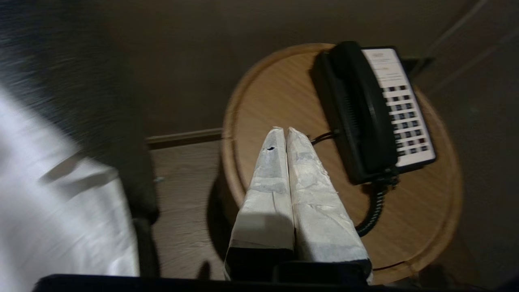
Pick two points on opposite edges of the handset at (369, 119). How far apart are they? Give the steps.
Physical size ≈ 19.9 cm
Edges: (345, 41), (385, 168)
Apparent size = √((385 − 345)² + (168 − 41)²) = 133 px
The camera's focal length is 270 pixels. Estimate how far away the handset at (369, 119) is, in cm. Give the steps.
Distance from the camera = focal length × physical size / apparent size = 270 × 19.9 / 133 = 40.4 cm
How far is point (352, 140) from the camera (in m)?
0.393
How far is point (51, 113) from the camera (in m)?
0.224
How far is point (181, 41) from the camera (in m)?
0.514
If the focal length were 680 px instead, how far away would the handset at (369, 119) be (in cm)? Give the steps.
Distance from the camera = focal length × physical size / apparent size = 680 × 19.9 / 133 = 101.7 cm
